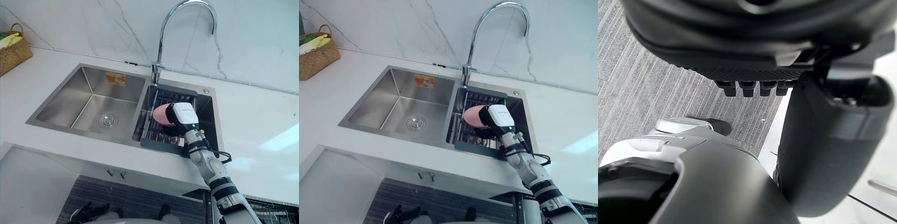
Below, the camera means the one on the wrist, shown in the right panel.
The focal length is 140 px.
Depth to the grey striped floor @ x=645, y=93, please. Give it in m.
0.534 metres or so.
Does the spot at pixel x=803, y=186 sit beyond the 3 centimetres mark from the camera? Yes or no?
yes
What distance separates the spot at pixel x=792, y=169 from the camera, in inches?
2.5 inches or so.
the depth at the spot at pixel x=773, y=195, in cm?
The depth is 6.8 centimetres.
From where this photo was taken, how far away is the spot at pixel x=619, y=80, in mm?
About 512 millimetres from the camera.
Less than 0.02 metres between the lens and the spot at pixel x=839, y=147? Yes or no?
no
